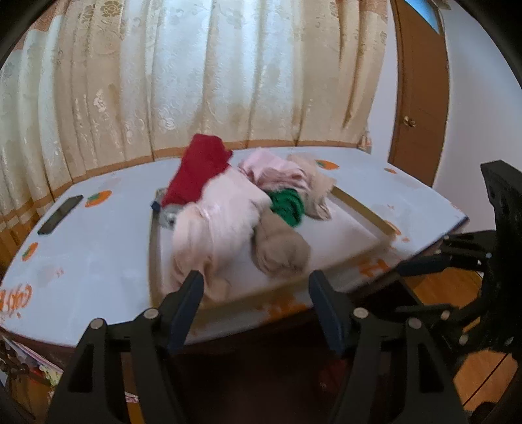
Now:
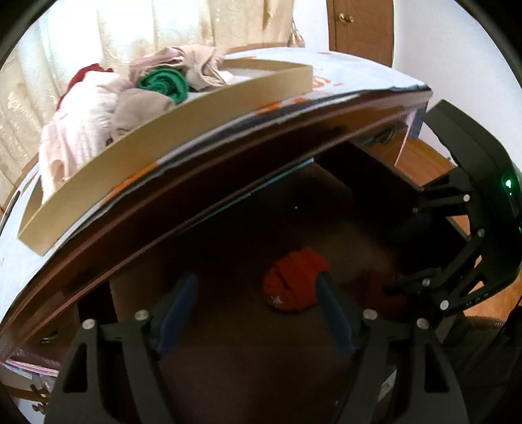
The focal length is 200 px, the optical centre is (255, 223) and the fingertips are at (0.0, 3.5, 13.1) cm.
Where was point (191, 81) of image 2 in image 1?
[306, 206]
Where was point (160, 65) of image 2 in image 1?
[289, 187]
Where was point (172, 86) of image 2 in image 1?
[294, 211]
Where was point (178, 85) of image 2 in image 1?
[300, 212]
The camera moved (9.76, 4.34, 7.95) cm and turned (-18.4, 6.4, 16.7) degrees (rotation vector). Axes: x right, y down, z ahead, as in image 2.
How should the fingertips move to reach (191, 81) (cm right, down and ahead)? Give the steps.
In image 1: (306, 206)
Lens distortion: too large to triangulate
Estimated depth ≈ 19.1 cm
Right of the camera ≈ -7.9 cm
Down from the camera ≈ -17.4 cm
From the fingertips = (right, down, depth) - fingertips = (-7.9, -17.4, 19.1) - (0.0, 3.5, 13.1) = (-7.9, -20.9, 6.0) cm
Is that point where the fingertips would close? no
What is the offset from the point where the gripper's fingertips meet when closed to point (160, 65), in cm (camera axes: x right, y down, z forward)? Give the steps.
In image 1: (289, 187)
Lens distortion: too large to triangulate
Estimated depth ≈ 15.2 cm
Right of the camera ≈ -10.6 cm
Down from the camera ≈ -17.7 cm
From the fingertips = (right, down, depth) - fingertips = (-10.6, -17.7, 15.2) - (0.0, 3.5, 13.1) = (-10.6, -21.2, 2.1) cm
Is that point where the fingertips would close? no
